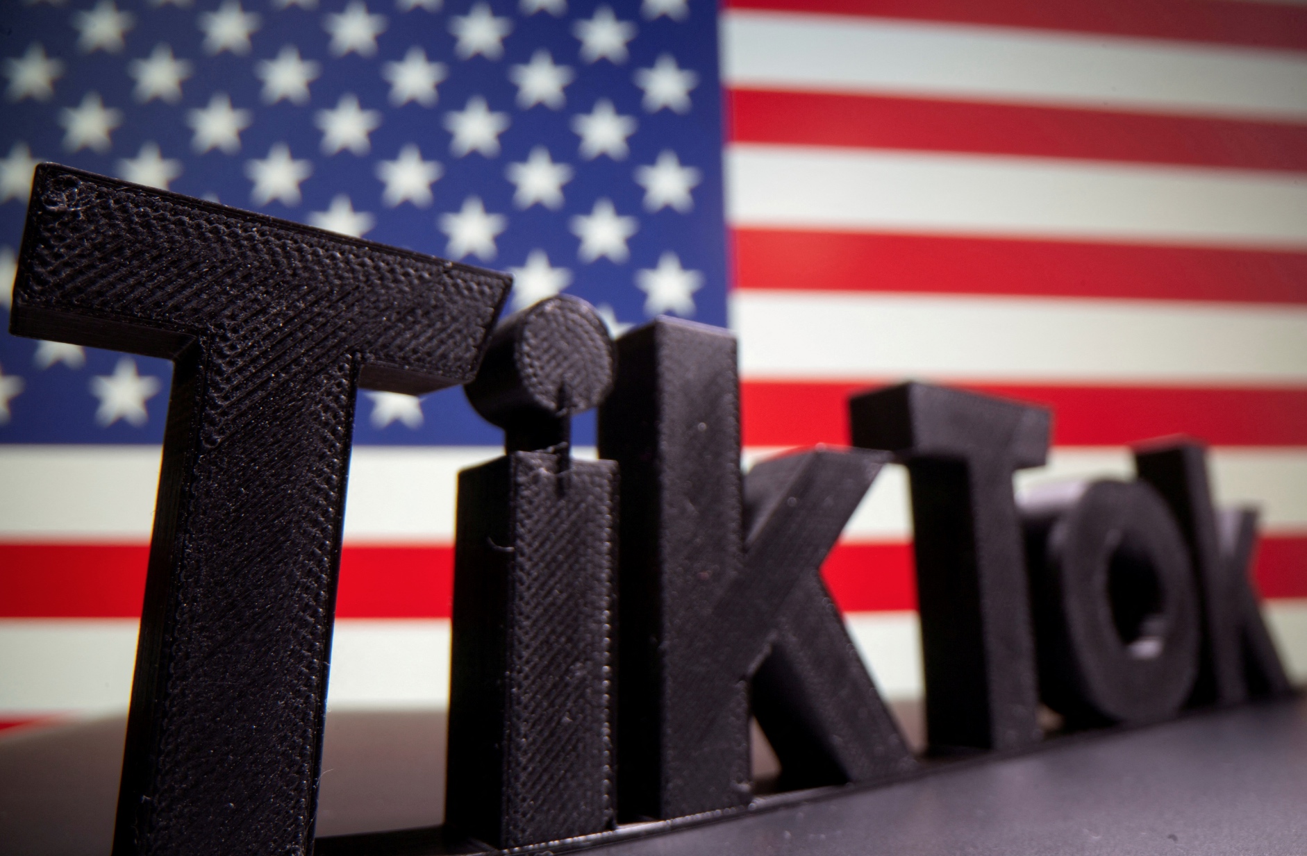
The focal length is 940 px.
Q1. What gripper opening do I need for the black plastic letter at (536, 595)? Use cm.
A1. 0.9 cm

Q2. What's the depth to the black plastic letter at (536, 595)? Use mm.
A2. 50 mm

